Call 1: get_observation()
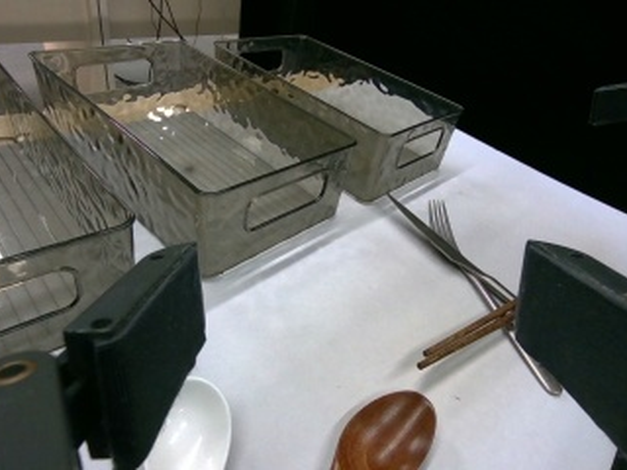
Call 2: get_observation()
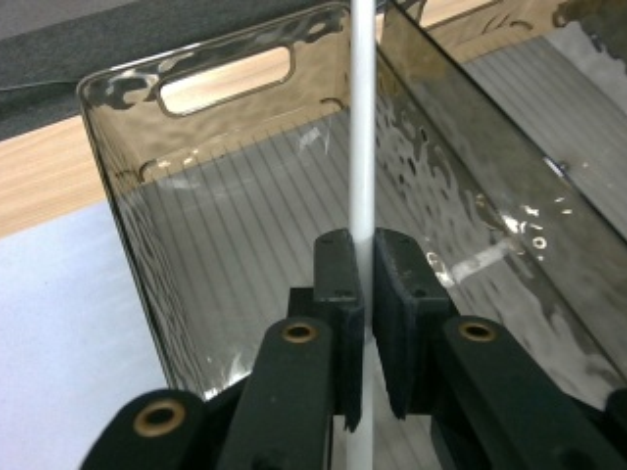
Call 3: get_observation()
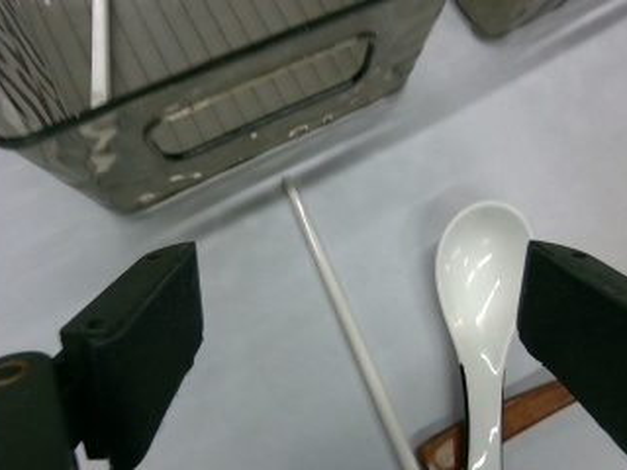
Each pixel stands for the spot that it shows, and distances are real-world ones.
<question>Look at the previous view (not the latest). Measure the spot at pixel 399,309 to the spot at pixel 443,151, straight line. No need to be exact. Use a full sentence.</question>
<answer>Measured in 3D, the distance from the spot at pixel 399,309 to the spot at pixel 443,151 is 15 cm.</answer>
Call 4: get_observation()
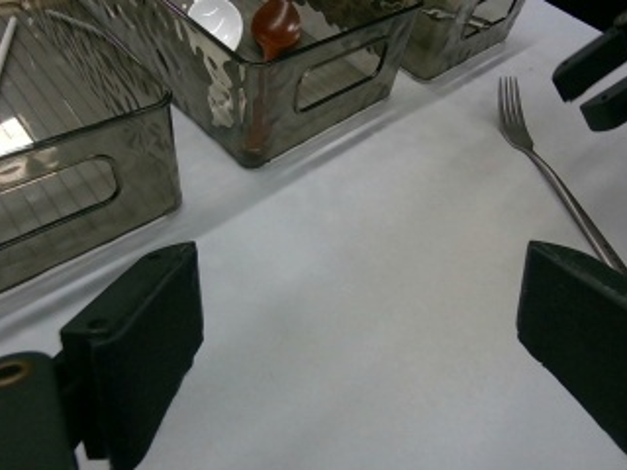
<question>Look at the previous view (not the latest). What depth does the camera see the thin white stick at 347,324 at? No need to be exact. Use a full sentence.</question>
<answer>The thin white stick at 347,324 sits 18 cm from the camera.</answer>
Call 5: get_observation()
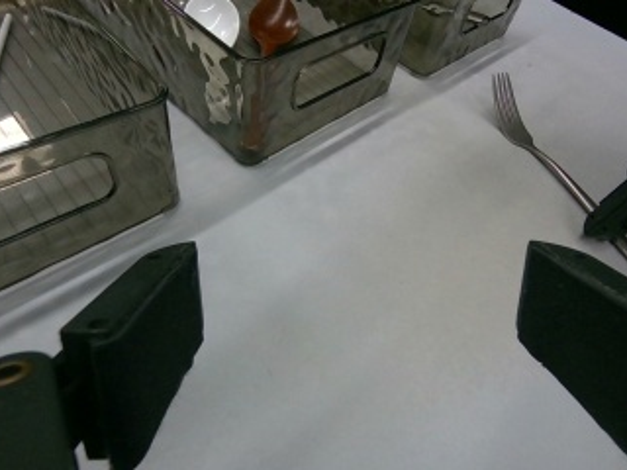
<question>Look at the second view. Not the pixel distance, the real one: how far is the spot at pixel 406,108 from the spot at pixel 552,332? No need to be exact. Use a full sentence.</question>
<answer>Measured in 3D, the distance from the spot at pixel 406,108 to the spot at pixel 552,332 is 13 cm.</answer>
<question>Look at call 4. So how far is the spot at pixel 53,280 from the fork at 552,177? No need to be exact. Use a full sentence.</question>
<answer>The straight-line distance between the spot at pixel 53,280 and the fork at 552,177 is 33 cm.</answer>
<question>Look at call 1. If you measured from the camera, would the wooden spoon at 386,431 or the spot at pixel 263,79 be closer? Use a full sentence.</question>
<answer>In the comparison between the wooden spoon at 386,431 and the spot at pixel 263,79, the closer to the camera is the wooden spoon at 386,431.</answer>
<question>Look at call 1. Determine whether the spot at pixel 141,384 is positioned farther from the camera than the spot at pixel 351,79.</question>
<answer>No</answer>
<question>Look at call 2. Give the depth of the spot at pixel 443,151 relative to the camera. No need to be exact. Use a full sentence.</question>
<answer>The camera is separated from the spot at pixel 443,151 by 20 cm.</answer>
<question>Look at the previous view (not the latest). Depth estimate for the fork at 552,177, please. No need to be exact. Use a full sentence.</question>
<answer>The fork at 552,177 appears at a camera distance of 31 cm.</answer>
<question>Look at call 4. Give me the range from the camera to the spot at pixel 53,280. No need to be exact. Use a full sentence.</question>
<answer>The range from the camera to the spot at pixel 53,280 is 21 cm.</answer>
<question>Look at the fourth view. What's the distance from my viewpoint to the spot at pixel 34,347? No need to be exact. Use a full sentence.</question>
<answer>The spot at pixel 34,347 appears at a camera distance of 19 cm.</answer>
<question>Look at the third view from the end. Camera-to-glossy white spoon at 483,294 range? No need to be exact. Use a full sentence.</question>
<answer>In camera coordinates, the glossy white spoon at 483,294 has a depth of 18 cm.</answer>
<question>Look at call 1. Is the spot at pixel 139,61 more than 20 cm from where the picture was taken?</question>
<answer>Yes</answer>
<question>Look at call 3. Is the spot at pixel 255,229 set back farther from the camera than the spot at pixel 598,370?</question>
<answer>Yes</answer>
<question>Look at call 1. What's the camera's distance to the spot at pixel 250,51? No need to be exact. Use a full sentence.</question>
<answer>From the lens, the spot at pixel 250,51 is about 54 cm away.</answer>
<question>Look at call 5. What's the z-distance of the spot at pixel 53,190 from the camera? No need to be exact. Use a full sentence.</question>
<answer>The distance from the camera to the spot at pixel 53,190 comes out to 24 cm.</answer>
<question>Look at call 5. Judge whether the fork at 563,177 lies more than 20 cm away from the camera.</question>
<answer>Yes</answer>
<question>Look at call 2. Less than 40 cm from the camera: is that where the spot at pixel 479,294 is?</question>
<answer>Yes</answer>
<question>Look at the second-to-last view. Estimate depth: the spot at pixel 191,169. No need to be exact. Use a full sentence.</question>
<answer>In camera coordinates, the spot at pixel 191,169 has a depth of 27 cm.</answer>
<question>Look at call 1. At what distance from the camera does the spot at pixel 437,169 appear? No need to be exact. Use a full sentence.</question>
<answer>Measured from the camera, the spot at pixel 437,169 is 51 cm away.</answer>
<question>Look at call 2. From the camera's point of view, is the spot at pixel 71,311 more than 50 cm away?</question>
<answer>No</answer>
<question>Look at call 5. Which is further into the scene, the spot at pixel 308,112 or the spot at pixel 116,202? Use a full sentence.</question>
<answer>Between the spot at pixel 308,112 and the spot at pixel 116,202, the object deeper in the scene is the spot at pixel 308,112.</answer>
